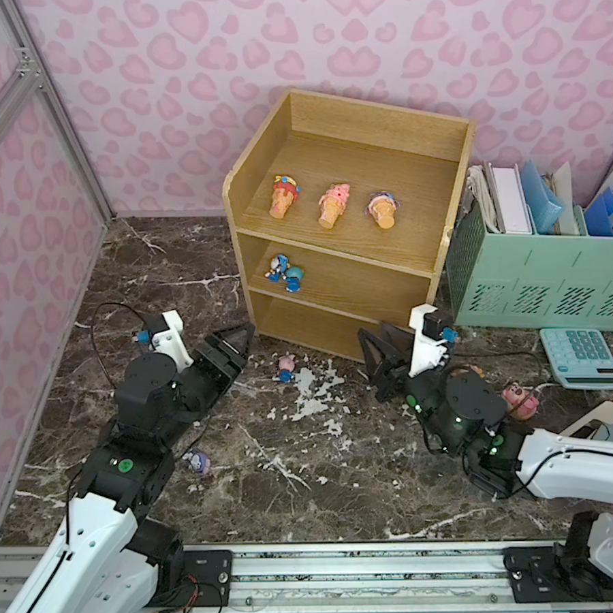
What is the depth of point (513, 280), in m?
0.910
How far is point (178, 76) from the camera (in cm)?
101.1
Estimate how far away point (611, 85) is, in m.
1.025
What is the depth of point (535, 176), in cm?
92.9
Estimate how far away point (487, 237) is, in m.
0.827
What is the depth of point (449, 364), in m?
0.975
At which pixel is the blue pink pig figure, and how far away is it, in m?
(287, 362), 0.955 m
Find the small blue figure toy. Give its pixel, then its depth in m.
(278, 264), 0.884 m
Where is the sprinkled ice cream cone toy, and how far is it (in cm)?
(286, 191), 77.2 cm
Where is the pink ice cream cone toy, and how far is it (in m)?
(331, 203), 0.757 m
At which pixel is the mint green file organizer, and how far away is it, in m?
(498, 278), 0.909 m
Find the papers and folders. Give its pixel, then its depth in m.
(519, 198), 0.881 m
